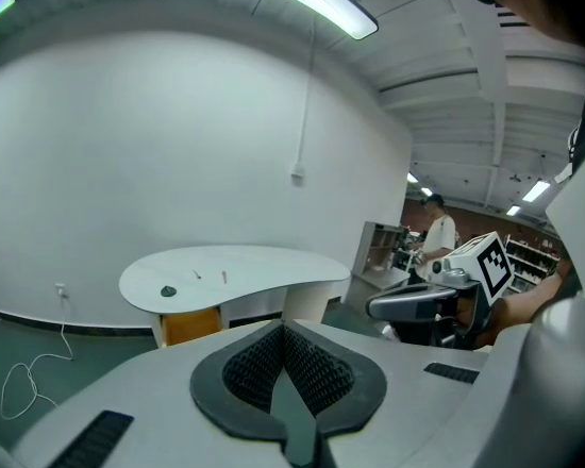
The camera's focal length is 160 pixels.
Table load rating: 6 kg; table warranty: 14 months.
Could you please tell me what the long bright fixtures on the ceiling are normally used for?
Lighting the room

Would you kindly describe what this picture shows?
A gripper's view of an indoor room with a curved white table against a plain wall, and people and shelves off to the right.

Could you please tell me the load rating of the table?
6 kg

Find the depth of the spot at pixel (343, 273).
About 36.7 inches.

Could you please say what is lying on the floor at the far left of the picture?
It is a white cable.

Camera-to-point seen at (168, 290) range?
About 17.8 inches.

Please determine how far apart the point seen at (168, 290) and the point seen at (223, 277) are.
About 9.5 inches.

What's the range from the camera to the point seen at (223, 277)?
About 25.7 inches.

